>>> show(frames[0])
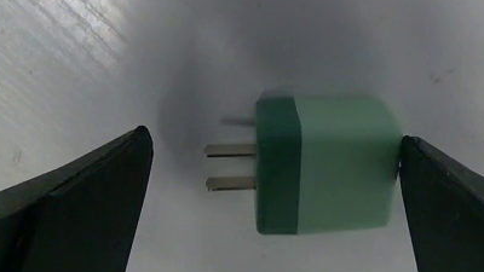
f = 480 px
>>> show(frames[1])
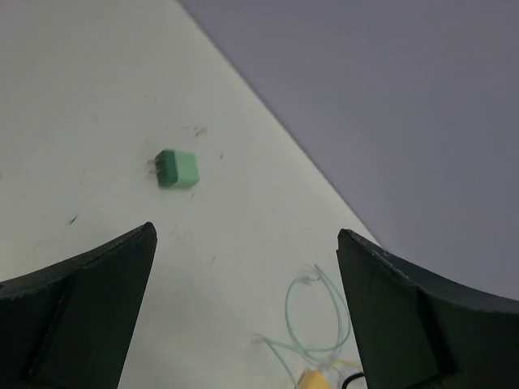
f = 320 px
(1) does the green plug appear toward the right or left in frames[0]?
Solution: right
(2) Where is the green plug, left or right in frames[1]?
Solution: left
